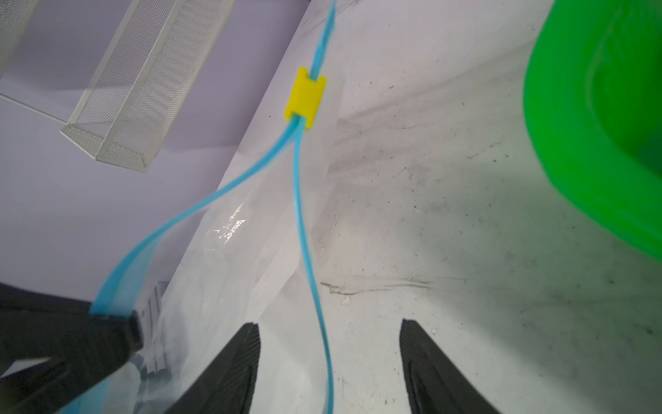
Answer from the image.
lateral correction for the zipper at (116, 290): left
